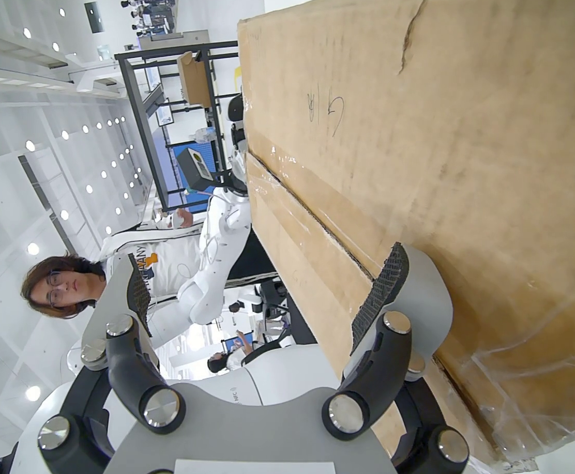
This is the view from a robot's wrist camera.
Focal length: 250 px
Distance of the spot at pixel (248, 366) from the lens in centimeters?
The range from the camera to the spot at pixel (248, 366) is 50.4 centimetres.
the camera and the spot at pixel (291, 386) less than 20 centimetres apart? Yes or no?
no
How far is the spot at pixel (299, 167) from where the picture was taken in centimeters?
The estimated depth of the spot at pixel (299, 167) from the camera is 20.3 centimetres.
